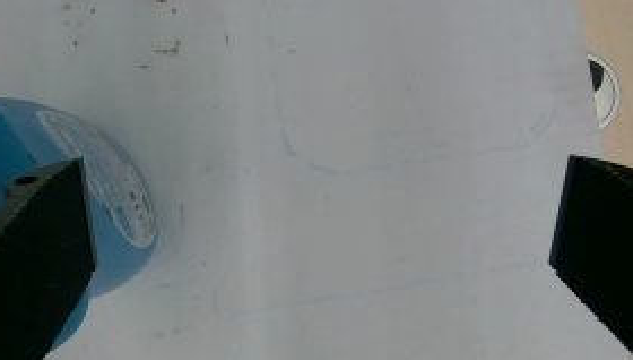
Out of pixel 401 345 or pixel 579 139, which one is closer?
pixel 401 345

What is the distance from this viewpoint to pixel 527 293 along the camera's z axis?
1.058 feet

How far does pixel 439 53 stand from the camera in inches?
12.34

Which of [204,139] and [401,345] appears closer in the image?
[204,139]

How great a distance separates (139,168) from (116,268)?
8.6 cm

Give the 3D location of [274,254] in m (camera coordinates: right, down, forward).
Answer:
(-0.025, 0.043, 0.291)

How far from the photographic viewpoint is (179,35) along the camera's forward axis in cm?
28.1

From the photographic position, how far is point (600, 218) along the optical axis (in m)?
0.091

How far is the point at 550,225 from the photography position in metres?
0.327

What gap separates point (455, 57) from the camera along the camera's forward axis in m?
0.316

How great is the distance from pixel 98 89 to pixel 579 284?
0.258m

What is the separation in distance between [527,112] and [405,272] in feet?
0.425

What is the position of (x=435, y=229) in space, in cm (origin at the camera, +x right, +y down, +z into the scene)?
(7.1, 3.0, 31.1)

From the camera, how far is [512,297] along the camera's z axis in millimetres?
320

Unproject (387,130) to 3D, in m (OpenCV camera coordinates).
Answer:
(0.043, -0.031, 0.306)

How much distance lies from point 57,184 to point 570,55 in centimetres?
33.7

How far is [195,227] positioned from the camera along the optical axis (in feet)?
0.927

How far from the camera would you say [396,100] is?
30.8 centimetres

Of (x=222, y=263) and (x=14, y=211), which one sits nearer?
(x=14, y=211)

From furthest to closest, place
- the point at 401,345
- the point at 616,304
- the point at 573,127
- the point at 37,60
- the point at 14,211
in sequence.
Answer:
1. the point at 573,127
2. the point at 401,345
3. the point at 37,60
4. the point at 616,304
5. the point at 14,211

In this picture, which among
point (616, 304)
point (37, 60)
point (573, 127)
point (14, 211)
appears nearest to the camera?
point (14, 211)

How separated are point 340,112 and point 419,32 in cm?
7.2

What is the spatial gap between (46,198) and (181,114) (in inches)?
8.33
